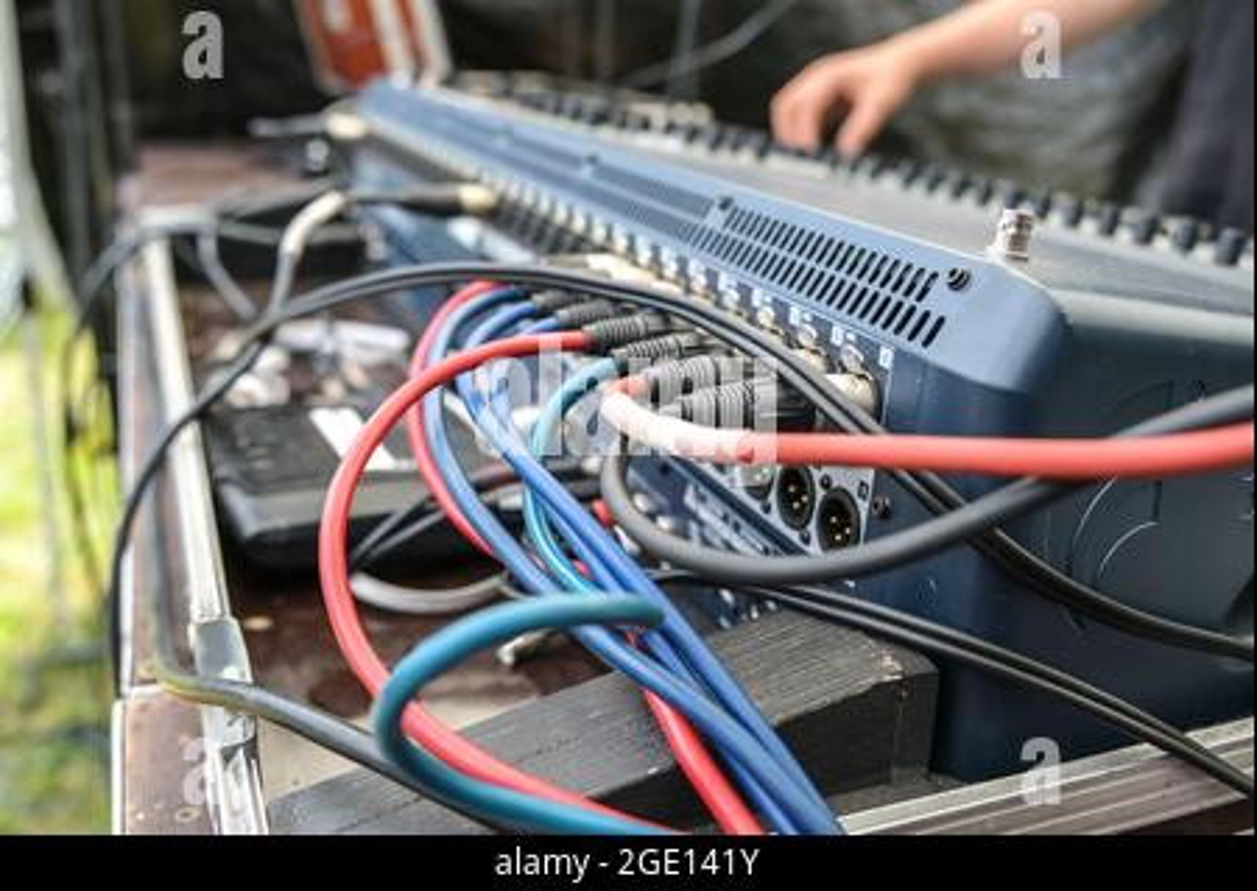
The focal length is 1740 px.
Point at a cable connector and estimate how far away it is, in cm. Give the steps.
Location: (747, 406)
Opposite edges: (663, 409), (814, 409)
Apparent size = 814 - 663 = 151 px
Actual size ≈ 6.2 cm
Distance = focal length * actual size / apparent size = 1740 * 6.2 / 151 = 71.4 cm
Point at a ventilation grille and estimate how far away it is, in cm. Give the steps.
Location: (831, 275)
Opposite edges: (705, 227), (945, 319)
Apparent size = sqrt((945 - 705)^2 + (319 - 227)^2) = 257 px
Actual size ≈ 11.4 cm
Distance = focal length * actual size / apparent size = 1740 * 11.4 / 257 = 77.2 cm
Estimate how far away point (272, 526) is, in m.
0.904
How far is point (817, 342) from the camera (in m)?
0.760
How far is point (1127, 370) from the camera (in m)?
0.671
